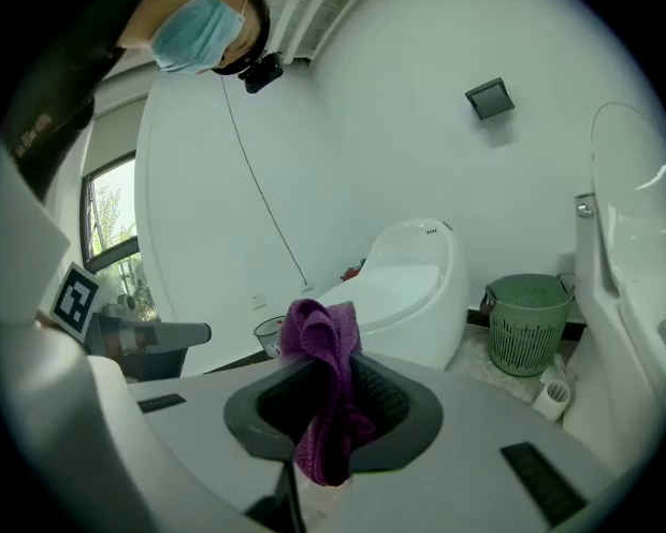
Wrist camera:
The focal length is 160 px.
Operator: how far away is pixel 380,222 from the camera in this shot
Round it.
Robot: about 117 cm
Operator: distance camera pixel 385,207
Round it.
Robot: about 109 cm
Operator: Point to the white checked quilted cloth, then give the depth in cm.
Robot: not found
Operator: Locate the hanging purple cloth and estimate the distance from the camera (cm).
Robot: 317,331, 10 cm
